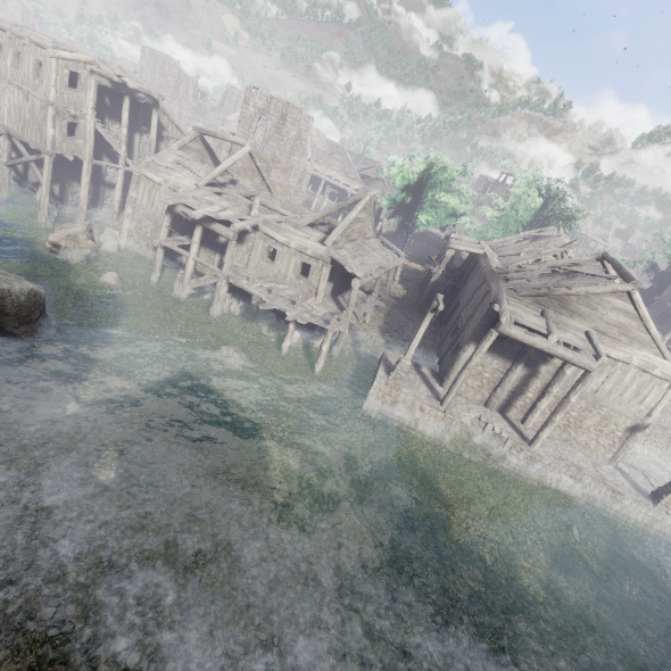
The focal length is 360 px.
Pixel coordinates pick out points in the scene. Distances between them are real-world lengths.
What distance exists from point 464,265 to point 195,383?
23.7 m

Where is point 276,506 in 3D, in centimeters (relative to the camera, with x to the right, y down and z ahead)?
(-184, 541, 1156)

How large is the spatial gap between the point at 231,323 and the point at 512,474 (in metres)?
16.5

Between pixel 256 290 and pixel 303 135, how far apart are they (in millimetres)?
27106

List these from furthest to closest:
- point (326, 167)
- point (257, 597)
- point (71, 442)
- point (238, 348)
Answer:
point (326, 167) → point (238, 348) → point (71, 442) → point (257, 597)

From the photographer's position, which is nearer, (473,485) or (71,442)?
(71,442)

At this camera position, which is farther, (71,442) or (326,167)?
(326,167)

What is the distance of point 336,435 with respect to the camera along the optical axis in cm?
1563

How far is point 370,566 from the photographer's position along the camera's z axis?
10.7 meters

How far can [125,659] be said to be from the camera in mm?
7143

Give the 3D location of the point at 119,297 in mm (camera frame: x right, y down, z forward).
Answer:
(-11517, -2040, 19891)

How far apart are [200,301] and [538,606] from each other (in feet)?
68.5

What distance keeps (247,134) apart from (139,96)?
11.8 metres

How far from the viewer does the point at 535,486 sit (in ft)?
54.7

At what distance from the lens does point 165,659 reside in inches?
290

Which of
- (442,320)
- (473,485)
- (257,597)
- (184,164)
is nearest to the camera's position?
(257,597)

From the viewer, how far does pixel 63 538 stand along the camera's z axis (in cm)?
871

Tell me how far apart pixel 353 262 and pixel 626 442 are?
56.7 feet

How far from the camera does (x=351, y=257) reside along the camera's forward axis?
70.3 ft

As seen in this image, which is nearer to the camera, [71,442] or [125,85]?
[71,442]

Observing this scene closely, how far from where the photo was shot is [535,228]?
3372 centimetres

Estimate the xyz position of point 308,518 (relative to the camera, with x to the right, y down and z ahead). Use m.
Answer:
(-0.83, 5.78, 11.53)

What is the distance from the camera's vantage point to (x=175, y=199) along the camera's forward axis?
796 inches
